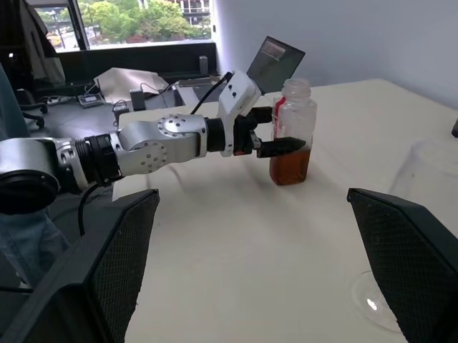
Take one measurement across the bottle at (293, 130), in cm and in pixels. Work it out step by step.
Physical size ≈ 15.5 cm
Endpoints: (289, 184), (298, 78)
Size in pixels = √((298 - 289)² + (184 - 78)²) = 106 px
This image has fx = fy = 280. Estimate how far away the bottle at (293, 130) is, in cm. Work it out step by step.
Distance = focal length · physical size / size in pixels = 280 · 15.5 / 106 = 40.9 cm
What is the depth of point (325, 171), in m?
0.455
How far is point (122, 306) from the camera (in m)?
0.070
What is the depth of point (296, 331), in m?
0.263
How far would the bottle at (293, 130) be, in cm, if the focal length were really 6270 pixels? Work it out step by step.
Distance = focal length · physical size / size in pixels = 6270 · 15.5 / 106 = 916.8 cm
